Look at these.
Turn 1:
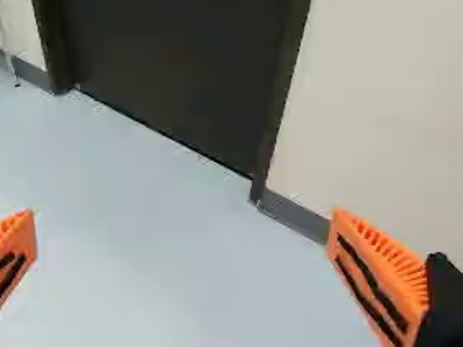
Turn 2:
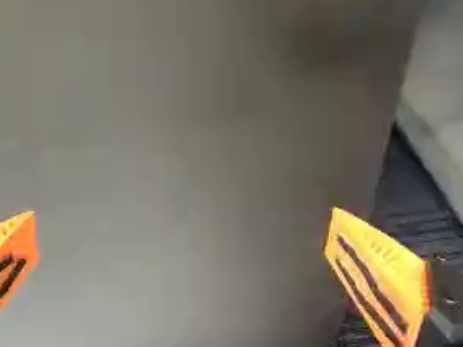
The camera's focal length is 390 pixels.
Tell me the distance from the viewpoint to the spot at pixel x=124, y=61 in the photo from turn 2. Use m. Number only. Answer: 0.199
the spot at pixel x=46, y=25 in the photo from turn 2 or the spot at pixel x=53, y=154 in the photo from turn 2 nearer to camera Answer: spot at pixel x=46, y=25 in the photo from turn 2
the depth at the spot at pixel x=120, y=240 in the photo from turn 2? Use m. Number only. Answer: 0.293
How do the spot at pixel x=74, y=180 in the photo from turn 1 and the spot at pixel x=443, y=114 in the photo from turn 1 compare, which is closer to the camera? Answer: spot at pixel x=443, y=114 in the photo from turn 1
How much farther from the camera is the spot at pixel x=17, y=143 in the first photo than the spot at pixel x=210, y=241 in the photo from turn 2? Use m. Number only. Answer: 0.873
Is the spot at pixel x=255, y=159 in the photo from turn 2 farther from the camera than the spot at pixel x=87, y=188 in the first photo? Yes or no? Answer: no
